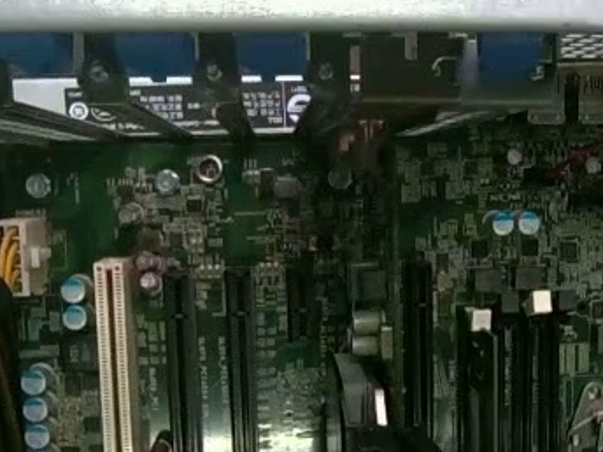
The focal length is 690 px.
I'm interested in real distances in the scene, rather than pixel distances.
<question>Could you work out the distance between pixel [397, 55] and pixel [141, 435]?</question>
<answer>16.8 cm.</answer>
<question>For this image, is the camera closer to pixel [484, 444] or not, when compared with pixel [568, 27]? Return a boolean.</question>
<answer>False</answer>
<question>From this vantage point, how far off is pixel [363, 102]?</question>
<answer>13.3 cm.</answer>
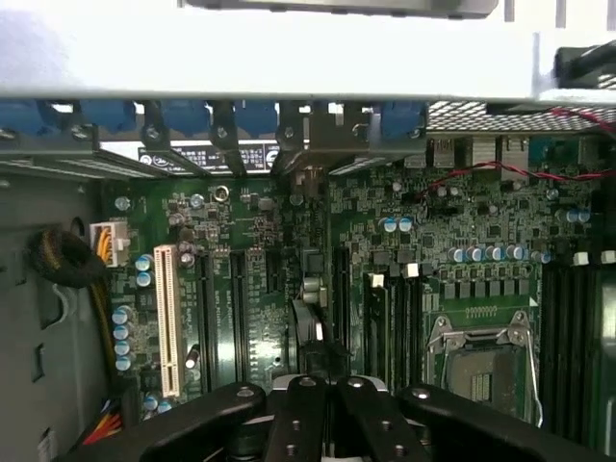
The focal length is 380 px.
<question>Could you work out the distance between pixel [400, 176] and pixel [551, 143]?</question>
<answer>10.1 cm.</answer>
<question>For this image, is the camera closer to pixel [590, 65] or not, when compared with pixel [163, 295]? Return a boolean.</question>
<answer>True</answer>
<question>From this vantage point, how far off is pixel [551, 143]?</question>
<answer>23.9 cm.</answer>
